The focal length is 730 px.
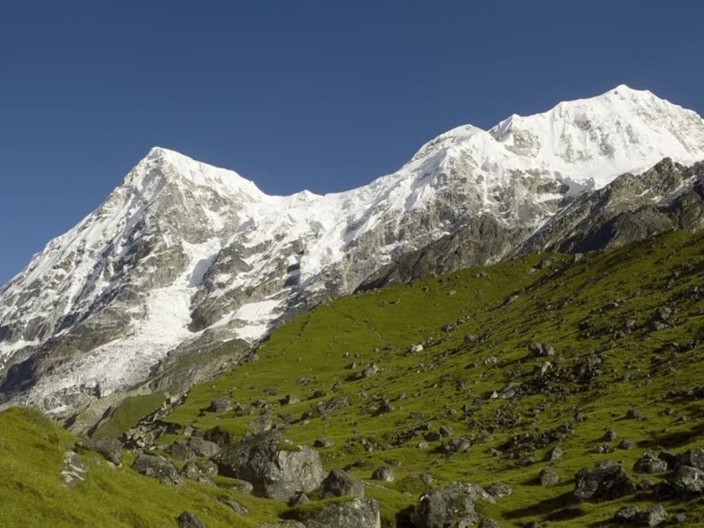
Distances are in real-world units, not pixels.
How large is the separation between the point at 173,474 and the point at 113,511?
1986 cm

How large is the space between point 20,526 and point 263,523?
28.9 m

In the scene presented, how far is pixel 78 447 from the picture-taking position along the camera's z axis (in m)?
50.1

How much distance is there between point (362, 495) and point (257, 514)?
18217 millimetres

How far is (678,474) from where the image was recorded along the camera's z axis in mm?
67886

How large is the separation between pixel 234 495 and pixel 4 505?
39240mm

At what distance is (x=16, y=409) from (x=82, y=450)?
5551 mm

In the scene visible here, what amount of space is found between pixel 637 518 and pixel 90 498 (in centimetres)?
4686

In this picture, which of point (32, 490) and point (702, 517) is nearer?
point (32, 490)

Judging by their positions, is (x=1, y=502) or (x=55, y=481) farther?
(x=55, y=481)

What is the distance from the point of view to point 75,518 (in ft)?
111

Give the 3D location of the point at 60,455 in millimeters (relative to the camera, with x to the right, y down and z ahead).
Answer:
(-17141, 11234, 42713)

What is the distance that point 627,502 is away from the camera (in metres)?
70.6

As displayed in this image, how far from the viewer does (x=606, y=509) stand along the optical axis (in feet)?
230

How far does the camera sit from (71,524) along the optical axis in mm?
33263

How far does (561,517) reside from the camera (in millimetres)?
73974

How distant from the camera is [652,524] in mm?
61615

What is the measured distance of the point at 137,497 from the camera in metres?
44.9

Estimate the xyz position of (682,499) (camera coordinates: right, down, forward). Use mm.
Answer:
(29765, 21126, 65571)

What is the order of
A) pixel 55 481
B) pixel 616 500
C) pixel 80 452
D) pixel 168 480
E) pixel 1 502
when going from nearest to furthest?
pixel 1 502
pixel 55 481
pixel 80 452
pixel 168 480
pixel 616 500

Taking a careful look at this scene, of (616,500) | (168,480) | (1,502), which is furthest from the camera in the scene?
(616,500)

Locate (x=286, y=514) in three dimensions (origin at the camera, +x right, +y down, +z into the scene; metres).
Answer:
(-5.90, 22.58, 65.61)

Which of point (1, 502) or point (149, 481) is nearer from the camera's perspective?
point (1, 502)
